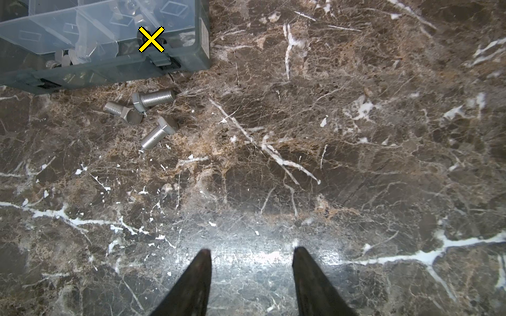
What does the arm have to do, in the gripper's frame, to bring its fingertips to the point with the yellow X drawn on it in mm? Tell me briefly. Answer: 139 mm to the left, 113 mm up and 218 mm forward in the gripper frame.
